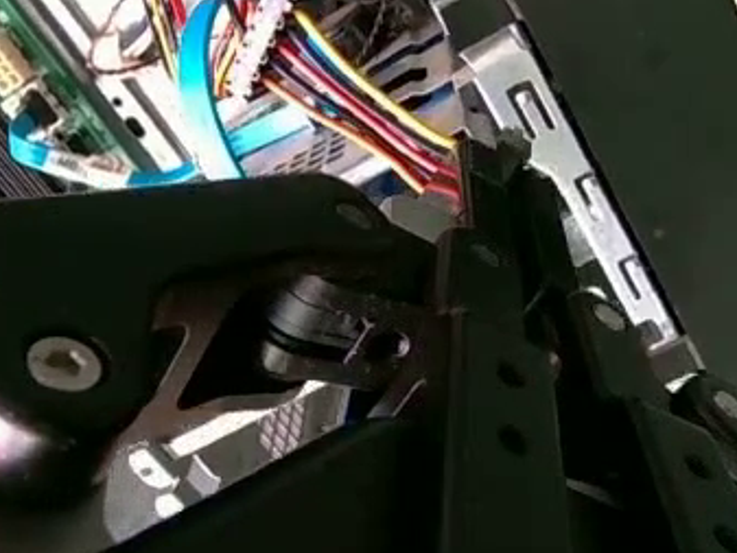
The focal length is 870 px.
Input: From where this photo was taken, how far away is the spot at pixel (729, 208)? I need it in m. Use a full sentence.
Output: The range from the camera to the spot at pixel (729, 208) is 0.172 meters.
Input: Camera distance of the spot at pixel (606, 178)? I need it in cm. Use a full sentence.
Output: Seen from the camera, the spot at pixel (606, 178) lies at a depth of 17.0 centimeters.
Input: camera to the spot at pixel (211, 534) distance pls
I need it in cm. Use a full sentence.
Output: From the lens, the spot at pixel (211, 534) is about 6.9 centimeters away.
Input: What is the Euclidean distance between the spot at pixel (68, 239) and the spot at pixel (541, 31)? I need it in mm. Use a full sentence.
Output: Taking depth into account, the spot at pixel (68, 239) and the spot at pixel (541, 31) are 103 millimeters apart.
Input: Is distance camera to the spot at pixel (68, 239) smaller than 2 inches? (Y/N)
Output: N
